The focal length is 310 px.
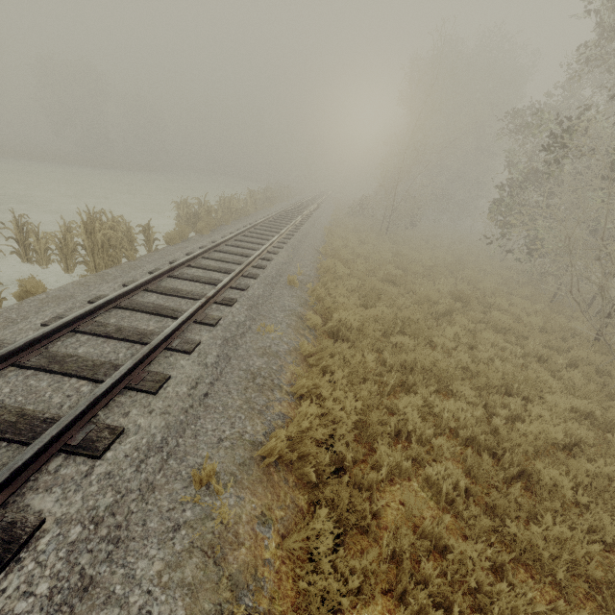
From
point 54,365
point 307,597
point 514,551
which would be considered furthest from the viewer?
point 54,365

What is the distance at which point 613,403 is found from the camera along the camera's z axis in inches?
243

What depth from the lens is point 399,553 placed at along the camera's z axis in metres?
3.26

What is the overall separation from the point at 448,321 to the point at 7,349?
382 inches

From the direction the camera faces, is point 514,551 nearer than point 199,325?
Yes

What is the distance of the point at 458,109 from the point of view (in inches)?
1084

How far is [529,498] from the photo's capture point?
14.0 feet

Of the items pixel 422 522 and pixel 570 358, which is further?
pixel 570 358

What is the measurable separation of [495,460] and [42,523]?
18.4 feet

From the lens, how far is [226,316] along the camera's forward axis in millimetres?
6258

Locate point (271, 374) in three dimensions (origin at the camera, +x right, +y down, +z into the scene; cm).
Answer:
(-59, 109, 504)

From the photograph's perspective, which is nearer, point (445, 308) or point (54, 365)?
point (54, 365)

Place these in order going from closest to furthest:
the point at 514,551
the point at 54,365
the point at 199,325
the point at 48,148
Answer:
the point at 514,551, the point at 54,365, the point at 199,325, the point at 48,148

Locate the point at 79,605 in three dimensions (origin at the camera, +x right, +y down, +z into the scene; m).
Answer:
(-1.64, 2.14, 2.21)

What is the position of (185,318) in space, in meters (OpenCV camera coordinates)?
(-2.17, 0.20, 5.49)

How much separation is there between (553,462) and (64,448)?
6.28m

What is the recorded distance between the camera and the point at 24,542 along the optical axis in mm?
2338

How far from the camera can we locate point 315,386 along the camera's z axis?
16.8ft

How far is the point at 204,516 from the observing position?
288 centimetres

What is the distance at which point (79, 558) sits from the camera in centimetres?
239

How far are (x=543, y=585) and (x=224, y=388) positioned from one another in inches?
170
